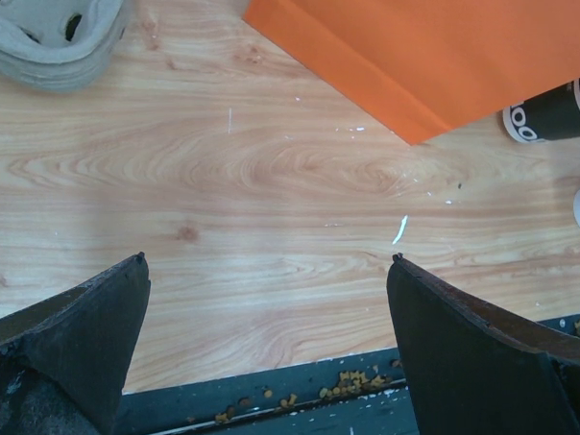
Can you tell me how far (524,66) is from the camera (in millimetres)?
294

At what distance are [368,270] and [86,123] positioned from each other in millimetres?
271

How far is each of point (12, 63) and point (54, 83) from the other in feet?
0.076

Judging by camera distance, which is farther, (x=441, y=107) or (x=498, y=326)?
(x=441, y=107)

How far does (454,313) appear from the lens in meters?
0.098

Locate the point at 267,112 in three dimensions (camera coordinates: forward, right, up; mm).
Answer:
(371, -21, 94)

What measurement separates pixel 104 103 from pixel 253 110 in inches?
4.86

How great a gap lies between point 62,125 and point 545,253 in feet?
1.706

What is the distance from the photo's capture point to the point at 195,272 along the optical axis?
1.074 feet

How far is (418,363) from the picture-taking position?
120 mm

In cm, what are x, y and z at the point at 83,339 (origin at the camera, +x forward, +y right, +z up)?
(9.4, -4.8, -2.8)

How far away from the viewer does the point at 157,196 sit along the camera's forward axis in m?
0.322

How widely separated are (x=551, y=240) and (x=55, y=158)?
0.530 metres

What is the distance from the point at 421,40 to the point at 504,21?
0.058m

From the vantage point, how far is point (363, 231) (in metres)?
0.397

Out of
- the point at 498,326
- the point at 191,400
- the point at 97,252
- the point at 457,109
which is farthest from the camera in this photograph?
the point at 457,109

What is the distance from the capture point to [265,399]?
1.168 feet

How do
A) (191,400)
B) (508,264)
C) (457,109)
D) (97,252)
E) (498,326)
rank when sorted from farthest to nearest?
(508,264) > (457,109) > (191,400) > (97,252) > (498,326)

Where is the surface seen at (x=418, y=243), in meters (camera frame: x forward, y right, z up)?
(0.421, 0.128, -0.026)

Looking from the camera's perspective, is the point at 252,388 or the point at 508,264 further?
the point at 508,264

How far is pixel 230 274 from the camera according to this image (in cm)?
33.9

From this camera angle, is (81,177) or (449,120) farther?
(449,120)

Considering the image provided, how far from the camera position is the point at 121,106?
12.59 inches
